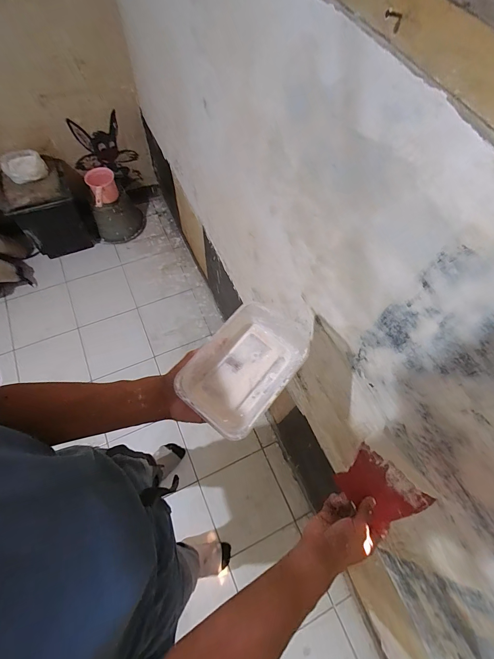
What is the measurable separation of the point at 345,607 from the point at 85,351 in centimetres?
153.5

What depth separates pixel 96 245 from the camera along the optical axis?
170.8 cm

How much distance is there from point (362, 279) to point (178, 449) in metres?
1.149

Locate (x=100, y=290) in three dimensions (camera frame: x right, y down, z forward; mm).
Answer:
(-756, -199, 1610)

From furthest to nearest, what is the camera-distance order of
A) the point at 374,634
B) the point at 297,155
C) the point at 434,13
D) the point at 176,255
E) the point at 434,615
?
the point at 176,255, the point at 374,634, the point at 434,615, the point at 297,155, the point at 434,13

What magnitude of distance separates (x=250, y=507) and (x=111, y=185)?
159.3 centimetres

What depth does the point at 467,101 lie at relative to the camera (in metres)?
0.252

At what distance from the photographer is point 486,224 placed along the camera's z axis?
10.63 inches

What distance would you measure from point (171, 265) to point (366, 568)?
1.575m

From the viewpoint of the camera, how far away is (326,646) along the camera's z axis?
1125mm

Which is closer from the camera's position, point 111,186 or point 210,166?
point 210,166

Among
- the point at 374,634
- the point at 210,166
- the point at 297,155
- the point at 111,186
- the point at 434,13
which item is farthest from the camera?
the point at 111,186

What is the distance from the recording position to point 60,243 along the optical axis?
1599mm

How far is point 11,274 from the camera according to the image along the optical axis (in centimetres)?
148.6

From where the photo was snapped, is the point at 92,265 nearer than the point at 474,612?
No

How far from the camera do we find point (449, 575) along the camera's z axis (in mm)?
526

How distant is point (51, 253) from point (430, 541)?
74.30 inches

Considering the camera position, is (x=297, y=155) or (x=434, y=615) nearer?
(x=297, y=155)

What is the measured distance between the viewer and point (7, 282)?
4.816ft

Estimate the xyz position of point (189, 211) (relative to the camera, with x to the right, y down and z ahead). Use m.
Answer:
(-0.257, -0.527, 1.394)

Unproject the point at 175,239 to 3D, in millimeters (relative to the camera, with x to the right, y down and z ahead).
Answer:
(-409, -517, 1792)

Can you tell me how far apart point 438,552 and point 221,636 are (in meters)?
0.407

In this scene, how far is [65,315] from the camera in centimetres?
155.4
